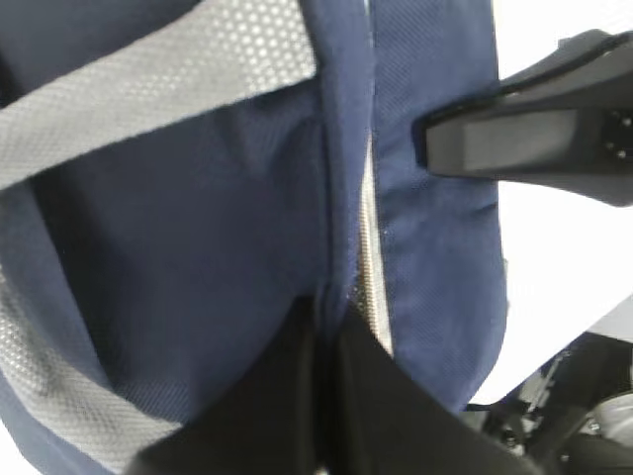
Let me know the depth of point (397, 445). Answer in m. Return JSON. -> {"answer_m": 0.061}
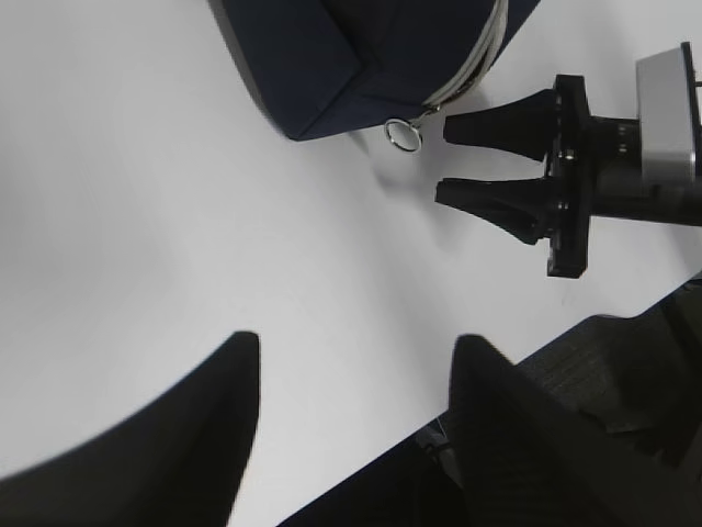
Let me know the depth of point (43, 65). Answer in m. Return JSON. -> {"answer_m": 0.344}
